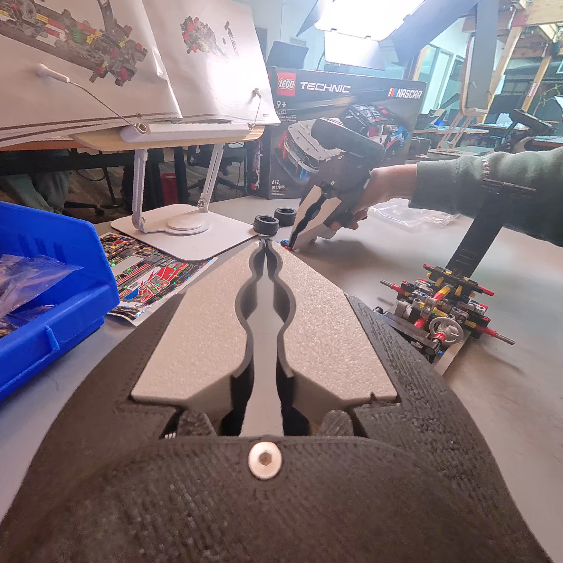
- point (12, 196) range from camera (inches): 54.9
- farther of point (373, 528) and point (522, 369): point (522, 369)
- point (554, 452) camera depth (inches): 8.3
